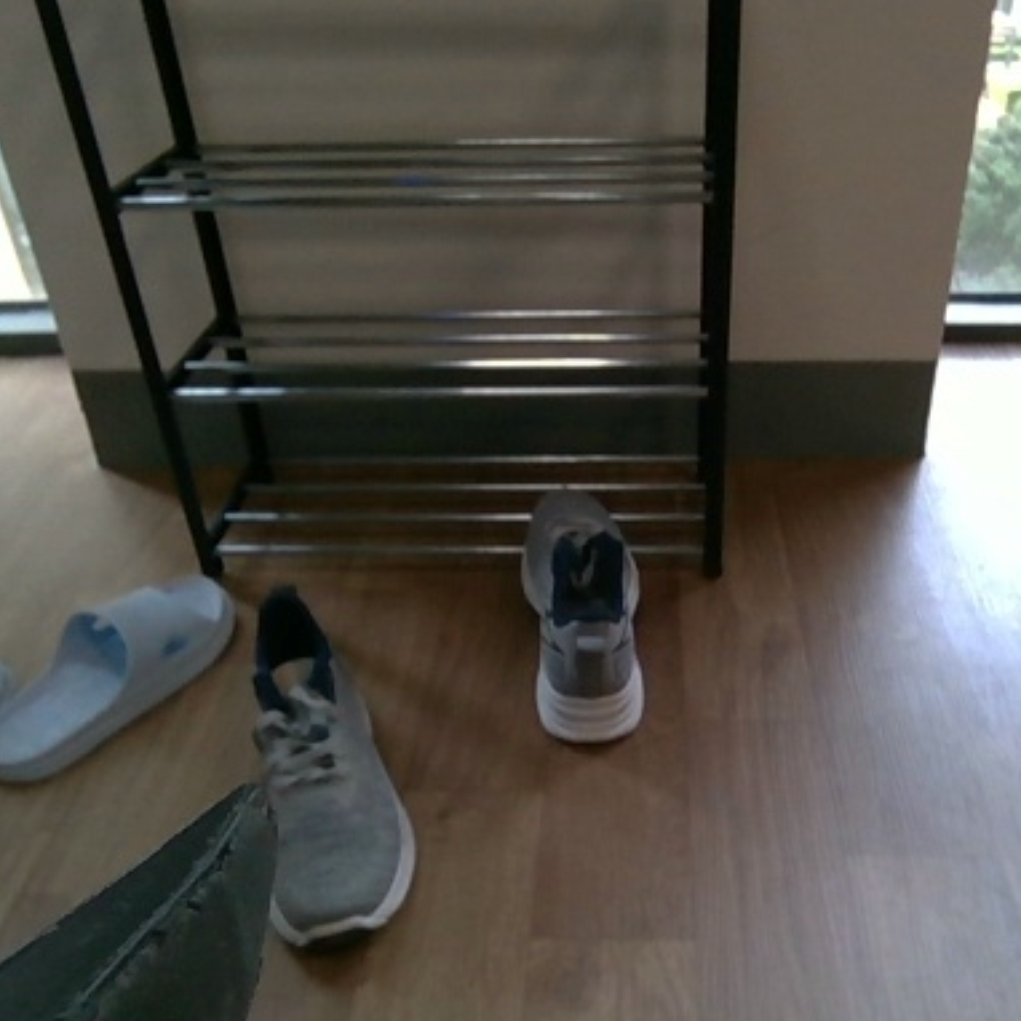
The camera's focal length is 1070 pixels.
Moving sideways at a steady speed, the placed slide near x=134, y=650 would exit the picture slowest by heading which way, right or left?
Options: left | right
right
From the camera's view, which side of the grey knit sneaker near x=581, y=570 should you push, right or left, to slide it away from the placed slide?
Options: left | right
left
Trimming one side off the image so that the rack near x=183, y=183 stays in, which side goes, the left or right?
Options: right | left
right
